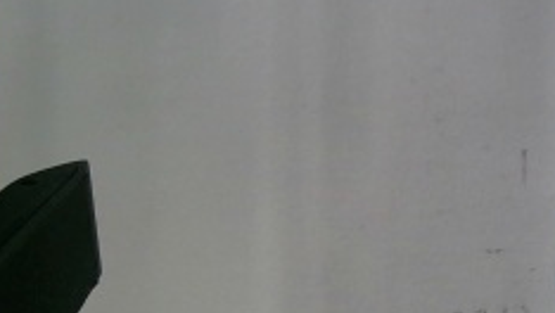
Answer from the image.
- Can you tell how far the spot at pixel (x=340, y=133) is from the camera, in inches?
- 8.9 inches.
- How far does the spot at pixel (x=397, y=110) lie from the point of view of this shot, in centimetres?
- 22.4 centimetres.
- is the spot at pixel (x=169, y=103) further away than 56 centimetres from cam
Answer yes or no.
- No.
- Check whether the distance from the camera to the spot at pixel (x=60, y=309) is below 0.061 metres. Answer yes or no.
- No.
